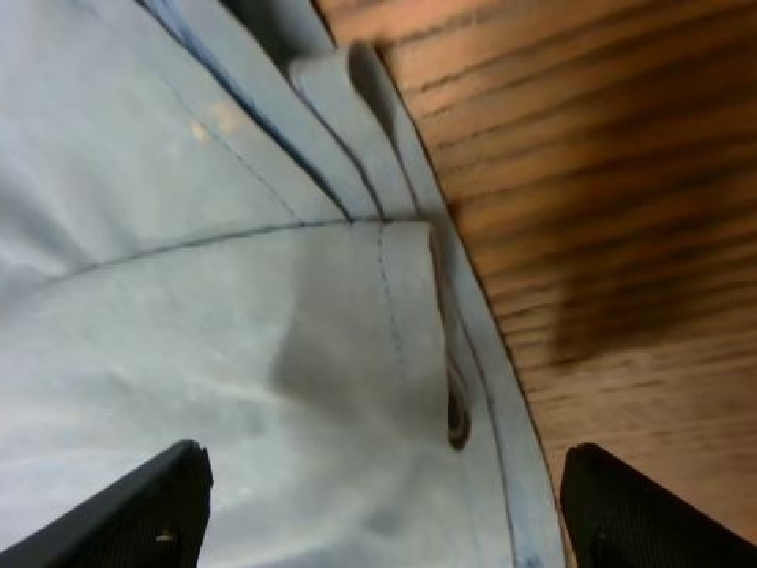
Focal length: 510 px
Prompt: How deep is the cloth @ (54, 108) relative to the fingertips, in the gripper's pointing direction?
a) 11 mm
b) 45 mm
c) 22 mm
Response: b)

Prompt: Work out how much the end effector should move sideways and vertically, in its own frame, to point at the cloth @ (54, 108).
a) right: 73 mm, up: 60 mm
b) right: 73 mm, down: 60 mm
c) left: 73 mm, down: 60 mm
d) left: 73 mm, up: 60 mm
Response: d)

